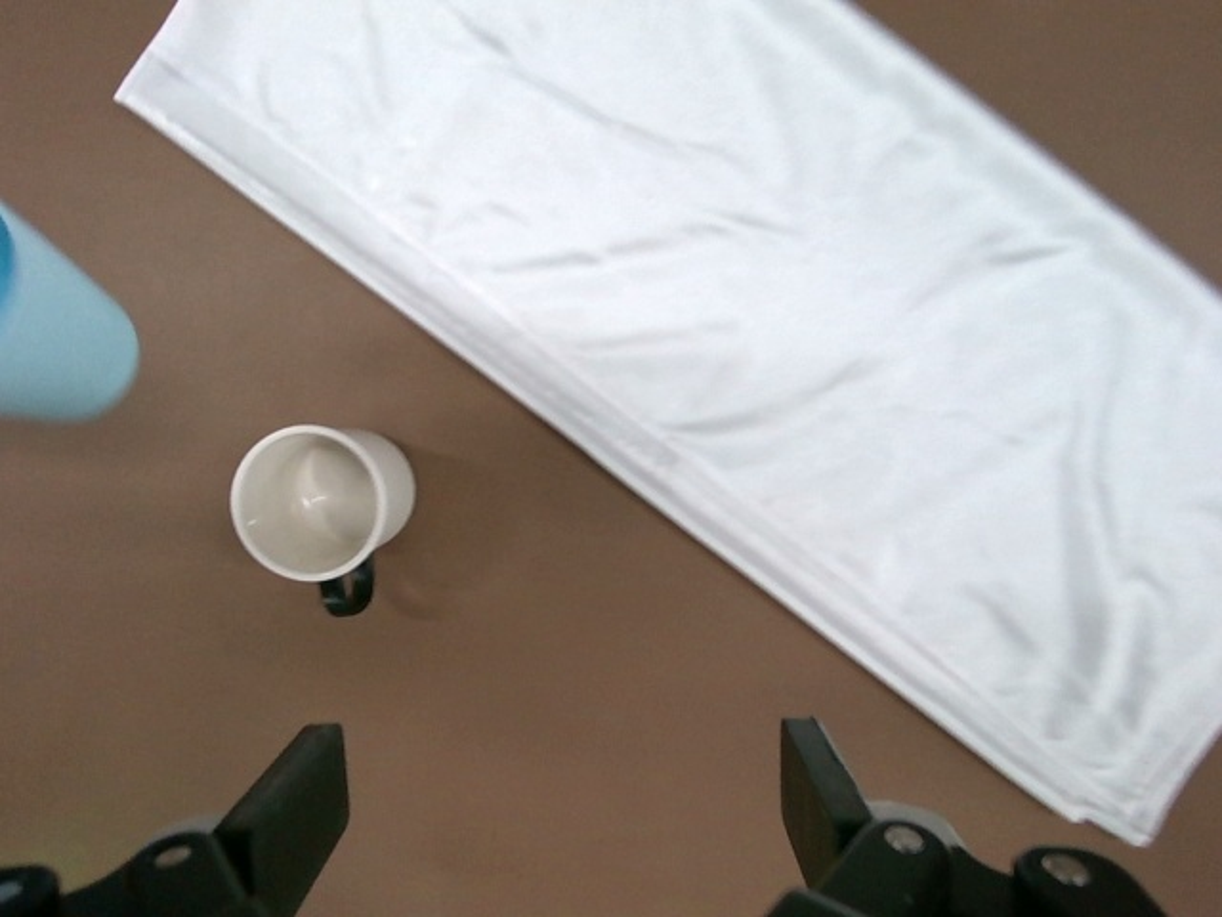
width across the cup at pixel 319,495 - 98 mm.
